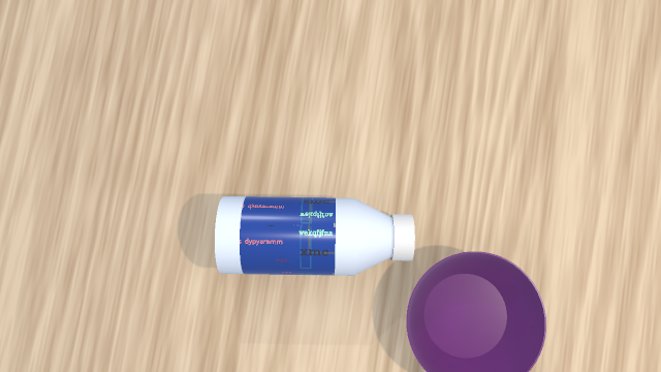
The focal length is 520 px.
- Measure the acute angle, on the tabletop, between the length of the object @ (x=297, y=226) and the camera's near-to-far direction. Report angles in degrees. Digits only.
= 90
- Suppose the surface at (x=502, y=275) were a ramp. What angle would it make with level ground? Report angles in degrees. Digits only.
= 59
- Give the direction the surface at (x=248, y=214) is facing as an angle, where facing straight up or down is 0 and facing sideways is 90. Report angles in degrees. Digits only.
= 31
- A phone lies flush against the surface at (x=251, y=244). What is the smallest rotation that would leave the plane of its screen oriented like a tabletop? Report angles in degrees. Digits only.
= 13
